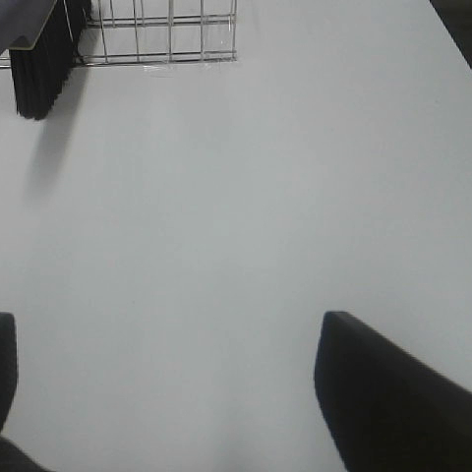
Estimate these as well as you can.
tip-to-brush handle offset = Left by 12.2 centimetres / up by 7.7 centimetres / forward by 34.9 centimetres
